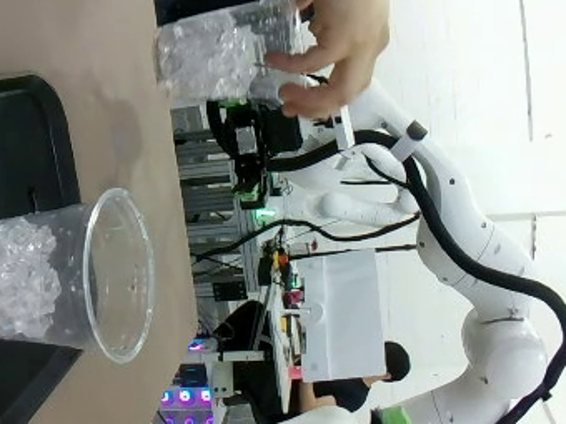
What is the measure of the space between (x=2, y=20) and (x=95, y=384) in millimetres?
380

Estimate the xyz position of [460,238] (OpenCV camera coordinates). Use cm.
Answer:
(24.6, 3.2, 80.6)

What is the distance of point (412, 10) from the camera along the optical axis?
411.6cm

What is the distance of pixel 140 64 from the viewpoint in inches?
32.34

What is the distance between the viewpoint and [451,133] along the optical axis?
4316mm

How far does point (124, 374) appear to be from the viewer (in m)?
0.68

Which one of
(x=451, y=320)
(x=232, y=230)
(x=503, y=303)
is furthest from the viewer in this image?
(x=451, y=320)

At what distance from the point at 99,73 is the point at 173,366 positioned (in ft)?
1.52

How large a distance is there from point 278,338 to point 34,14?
2.33 meters

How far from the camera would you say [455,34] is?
161.94 inches

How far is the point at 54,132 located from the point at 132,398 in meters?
0.35

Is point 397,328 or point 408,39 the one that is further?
point 397,328

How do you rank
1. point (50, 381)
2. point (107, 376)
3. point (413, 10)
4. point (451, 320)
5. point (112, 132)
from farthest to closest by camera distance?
1. point (451, 320)
2. point (413, 10)
3. point (112, 132)
4. point (107, 376)
5. point (50, 381)

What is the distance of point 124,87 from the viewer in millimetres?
746

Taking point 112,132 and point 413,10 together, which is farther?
point 413,10

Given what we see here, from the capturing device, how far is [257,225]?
256.0cm

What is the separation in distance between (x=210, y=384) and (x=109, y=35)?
243.1 cm

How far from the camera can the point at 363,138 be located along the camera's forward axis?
82.1 centimetres

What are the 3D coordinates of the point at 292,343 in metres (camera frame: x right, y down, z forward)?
(0.051, 0.627, 2.831)

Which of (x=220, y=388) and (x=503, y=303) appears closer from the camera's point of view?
(x=503, y=303)

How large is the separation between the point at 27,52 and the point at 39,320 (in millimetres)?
315

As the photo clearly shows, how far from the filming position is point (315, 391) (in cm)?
307.4

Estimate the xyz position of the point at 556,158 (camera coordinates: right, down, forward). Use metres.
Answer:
(2.062, -0.438, 4.209)
